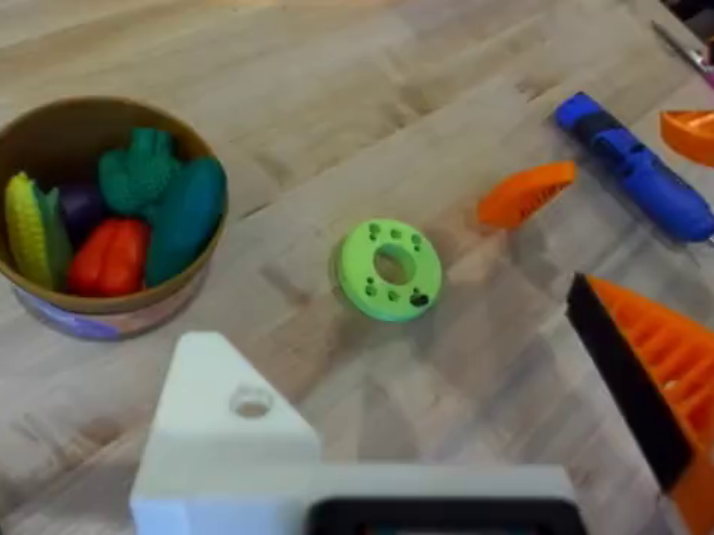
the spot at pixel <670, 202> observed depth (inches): 22.6
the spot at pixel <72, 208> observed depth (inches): 13.2
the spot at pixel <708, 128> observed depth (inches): 12.8
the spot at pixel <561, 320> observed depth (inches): 19.9
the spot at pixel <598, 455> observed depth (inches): 18.1
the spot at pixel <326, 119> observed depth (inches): 20.0
